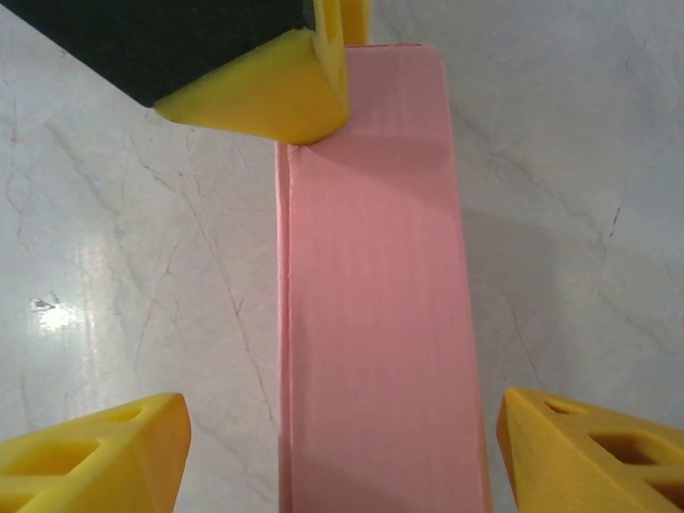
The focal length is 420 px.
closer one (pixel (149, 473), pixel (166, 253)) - Pixel (149, 473).
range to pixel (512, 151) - 21.7 cm.
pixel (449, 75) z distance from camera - 22.7 cm.
